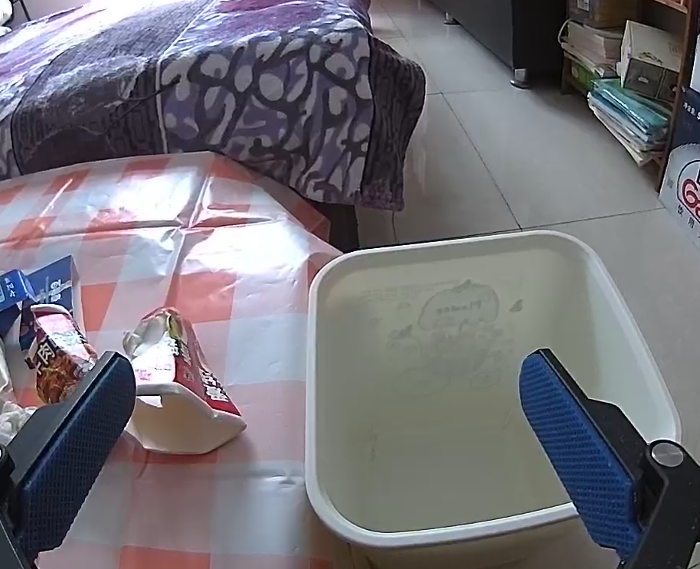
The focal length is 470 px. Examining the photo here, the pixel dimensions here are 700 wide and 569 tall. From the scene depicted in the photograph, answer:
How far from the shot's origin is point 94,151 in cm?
56.3

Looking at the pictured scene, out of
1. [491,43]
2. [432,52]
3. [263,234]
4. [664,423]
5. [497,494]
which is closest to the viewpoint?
[664,423]

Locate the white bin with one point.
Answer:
(492, 523)

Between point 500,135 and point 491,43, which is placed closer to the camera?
point 500,135

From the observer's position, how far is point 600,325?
0.32 m

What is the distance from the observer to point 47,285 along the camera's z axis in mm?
353

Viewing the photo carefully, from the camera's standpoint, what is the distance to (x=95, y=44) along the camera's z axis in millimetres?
681

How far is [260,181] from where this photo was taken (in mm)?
585

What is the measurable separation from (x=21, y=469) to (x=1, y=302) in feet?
1.11

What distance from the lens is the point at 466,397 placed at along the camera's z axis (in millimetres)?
488

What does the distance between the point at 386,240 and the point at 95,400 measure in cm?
71.5

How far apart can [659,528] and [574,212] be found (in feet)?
2.72

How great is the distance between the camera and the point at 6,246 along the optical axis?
413 millimetres

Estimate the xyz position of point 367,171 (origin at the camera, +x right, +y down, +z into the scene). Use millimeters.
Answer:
(23, -144, 591)

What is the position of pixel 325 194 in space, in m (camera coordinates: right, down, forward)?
(-0.029, -0.108, 0.564)

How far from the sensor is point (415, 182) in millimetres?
892

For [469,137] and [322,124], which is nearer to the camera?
[322,124]

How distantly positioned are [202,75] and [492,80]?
3.177 feet
